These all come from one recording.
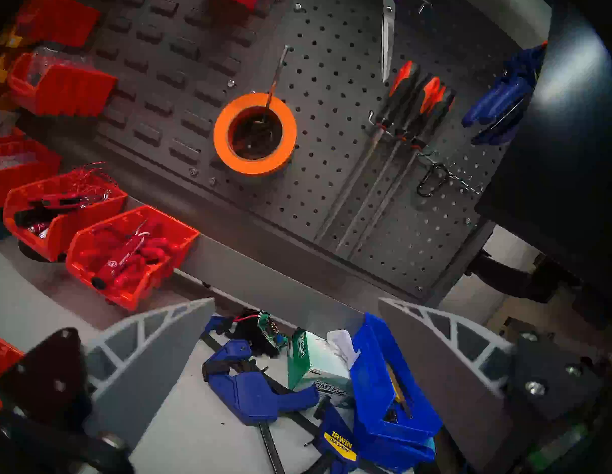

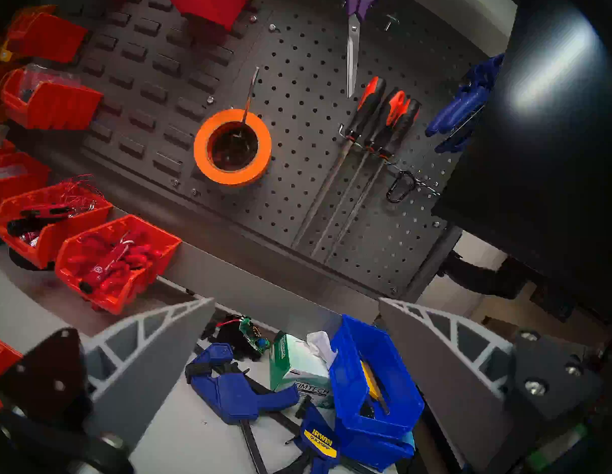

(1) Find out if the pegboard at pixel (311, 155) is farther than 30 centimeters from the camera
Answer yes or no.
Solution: Yes.
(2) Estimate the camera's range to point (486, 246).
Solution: 53.6 centimeters.
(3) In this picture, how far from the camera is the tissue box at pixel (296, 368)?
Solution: 39.1 centimeters.
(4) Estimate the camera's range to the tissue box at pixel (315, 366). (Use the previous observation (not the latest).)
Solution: 37.8 centimeters.
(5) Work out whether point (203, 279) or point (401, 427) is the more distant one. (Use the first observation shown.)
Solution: Point (203, 279).
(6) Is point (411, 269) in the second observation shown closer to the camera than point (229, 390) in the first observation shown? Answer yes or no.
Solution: No.
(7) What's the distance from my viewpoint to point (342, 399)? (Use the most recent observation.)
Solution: 33.7 centimeters.
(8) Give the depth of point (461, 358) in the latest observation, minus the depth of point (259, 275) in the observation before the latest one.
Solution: -34.9 centimeters.
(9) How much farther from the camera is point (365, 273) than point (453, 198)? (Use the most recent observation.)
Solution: 21.9 centimeters.
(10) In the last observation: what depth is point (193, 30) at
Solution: 34.3 centimeters.
